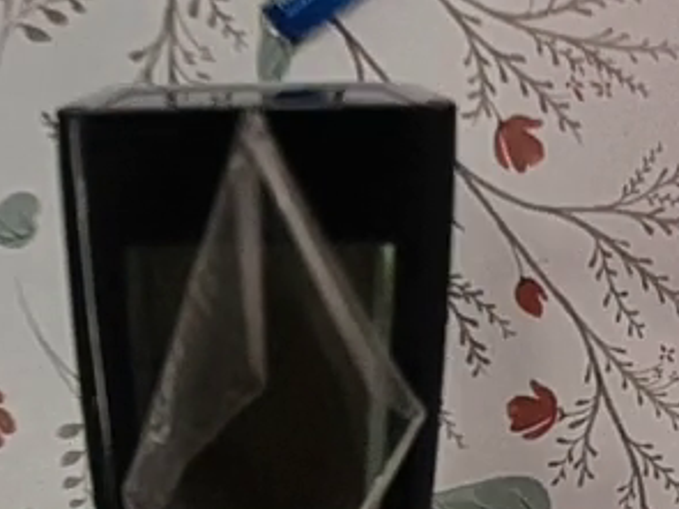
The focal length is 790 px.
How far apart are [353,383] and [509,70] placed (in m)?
0.114

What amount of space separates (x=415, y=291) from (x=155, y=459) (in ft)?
0.079

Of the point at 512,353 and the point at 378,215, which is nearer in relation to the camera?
the point at 378,215

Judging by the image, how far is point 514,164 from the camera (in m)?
0.157

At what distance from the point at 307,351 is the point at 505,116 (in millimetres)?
112

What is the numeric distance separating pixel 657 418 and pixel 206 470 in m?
0.127

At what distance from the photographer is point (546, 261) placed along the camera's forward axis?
0.158 metres

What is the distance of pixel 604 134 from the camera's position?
0.507 feet

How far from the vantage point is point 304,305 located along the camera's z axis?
0.185ft

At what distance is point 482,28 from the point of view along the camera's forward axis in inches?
6.14

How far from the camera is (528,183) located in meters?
0.157

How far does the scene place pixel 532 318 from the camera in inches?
6.28

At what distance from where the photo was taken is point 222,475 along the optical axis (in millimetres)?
59

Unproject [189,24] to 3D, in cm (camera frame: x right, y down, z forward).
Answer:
(-3.2, -5.0, 16.3)

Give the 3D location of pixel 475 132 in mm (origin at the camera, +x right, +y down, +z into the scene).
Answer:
(28, -25, 158)

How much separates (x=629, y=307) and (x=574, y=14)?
61 millimetres

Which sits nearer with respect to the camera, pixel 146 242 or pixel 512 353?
pixel 146 242

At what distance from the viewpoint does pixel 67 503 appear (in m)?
0.177

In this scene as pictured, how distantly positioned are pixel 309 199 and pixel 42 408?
0.145 meters

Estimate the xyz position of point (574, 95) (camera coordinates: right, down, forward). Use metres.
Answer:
(0.049, -0.032, 0.155)
